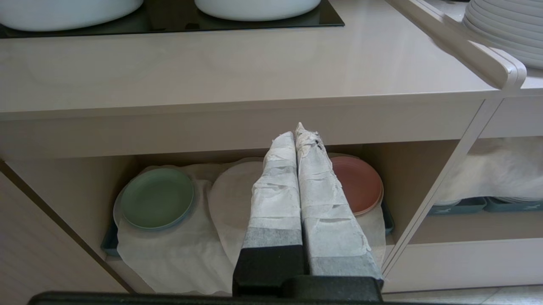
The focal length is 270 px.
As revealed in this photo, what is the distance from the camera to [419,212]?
2.001 feet

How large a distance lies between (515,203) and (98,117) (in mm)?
1056

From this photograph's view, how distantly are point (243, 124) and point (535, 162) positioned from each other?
752mm

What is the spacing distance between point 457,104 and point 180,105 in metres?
0.41

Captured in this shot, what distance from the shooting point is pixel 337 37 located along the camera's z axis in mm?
524

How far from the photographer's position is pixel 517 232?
0.75m

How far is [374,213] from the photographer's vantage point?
0.69 m

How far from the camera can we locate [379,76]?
1.357 ft

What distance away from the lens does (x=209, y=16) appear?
0.62m

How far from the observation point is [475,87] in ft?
1.28

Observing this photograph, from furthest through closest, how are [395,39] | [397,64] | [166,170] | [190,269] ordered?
[166,170] → [190,269] → [395,39] → [397,64]

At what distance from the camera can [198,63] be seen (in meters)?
0.46

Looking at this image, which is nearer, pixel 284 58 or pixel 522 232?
pixel 284 58

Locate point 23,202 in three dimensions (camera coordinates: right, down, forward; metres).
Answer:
(-0.461, 0.090, 0.503)

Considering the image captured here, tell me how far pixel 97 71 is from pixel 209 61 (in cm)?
18.0

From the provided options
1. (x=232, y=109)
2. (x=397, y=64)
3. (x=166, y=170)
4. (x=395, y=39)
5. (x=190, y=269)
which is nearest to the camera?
(x=232, y=109)

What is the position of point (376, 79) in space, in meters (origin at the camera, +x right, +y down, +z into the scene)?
(0.157, -0.113, 0.407)

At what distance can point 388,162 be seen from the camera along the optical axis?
716mm

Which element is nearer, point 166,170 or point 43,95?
point 43,95

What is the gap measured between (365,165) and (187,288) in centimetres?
59.9

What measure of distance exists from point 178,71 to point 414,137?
1.315ft

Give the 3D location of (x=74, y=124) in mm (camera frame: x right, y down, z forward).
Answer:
(-282, -42, 386)

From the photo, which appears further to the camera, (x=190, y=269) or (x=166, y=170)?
(x=166, y=170)
